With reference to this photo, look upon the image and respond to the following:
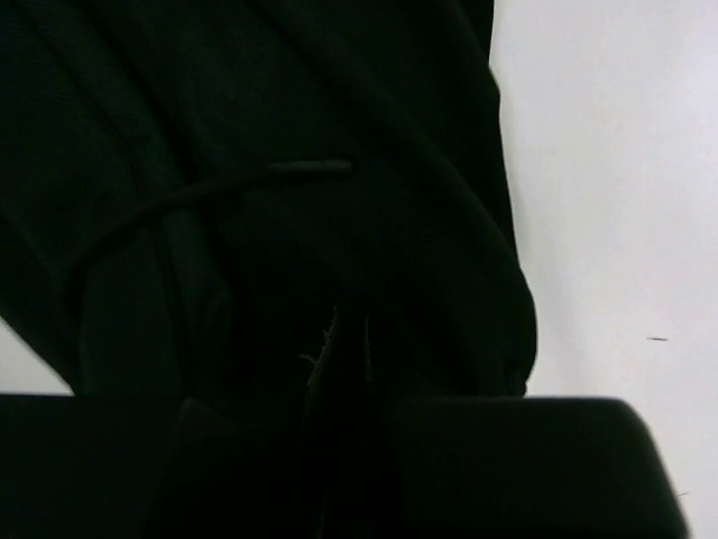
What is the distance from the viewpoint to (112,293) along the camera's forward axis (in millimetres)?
164

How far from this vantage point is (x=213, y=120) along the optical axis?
0.484 feet

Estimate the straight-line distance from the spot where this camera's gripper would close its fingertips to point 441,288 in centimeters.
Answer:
3.8

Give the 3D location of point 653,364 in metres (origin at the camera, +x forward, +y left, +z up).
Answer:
(0.225, -0.147, -0.051)

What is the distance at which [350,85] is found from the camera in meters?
0.147

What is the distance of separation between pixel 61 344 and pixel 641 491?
204mm

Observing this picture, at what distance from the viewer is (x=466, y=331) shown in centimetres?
16.6

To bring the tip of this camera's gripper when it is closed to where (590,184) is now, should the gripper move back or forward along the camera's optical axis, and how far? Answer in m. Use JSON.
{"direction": "forward", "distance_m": 0.037}

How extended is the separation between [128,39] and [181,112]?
27 millimetres

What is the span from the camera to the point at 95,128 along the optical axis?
150 millimetres

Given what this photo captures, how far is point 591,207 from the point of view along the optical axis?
7.48 inches

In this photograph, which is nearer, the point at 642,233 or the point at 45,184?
the point at 45,184

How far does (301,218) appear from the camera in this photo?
0.156m

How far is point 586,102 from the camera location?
0.569ft

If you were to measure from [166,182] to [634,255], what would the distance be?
20.0cm

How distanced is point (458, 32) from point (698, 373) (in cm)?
21.5

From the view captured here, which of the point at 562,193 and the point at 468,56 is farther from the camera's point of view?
the point at 562,193

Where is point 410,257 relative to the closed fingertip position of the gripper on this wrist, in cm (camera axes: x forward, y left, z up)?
(1.4, -2.1, 2.2)

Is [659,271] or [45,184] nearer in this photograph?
[45,184]

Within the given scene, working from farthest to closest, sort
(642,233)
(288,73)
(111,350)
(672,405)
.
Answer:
1. (672,405)
2. (642,233)
3. (111,350)
4. (288,73)

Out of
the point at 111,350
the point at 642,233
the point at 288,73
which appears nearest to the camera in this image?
the point at 288,73

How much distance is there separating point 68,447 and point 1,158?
0.168m

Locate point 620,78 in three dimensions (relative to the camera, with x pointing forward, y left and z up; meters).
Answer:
(0.171, -0.099, 0.074)

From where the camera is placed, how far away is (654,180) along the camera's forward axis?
0.189m

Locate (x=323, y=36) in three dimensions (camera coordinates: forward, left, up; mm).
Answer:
(142, 15, 74)

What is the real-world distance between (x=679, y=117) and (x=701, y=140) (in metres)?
0.016

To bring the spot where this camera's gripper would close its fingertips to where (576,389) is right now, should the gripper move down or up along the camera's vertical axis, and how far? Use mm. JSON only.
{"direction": "down", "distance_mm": 44}
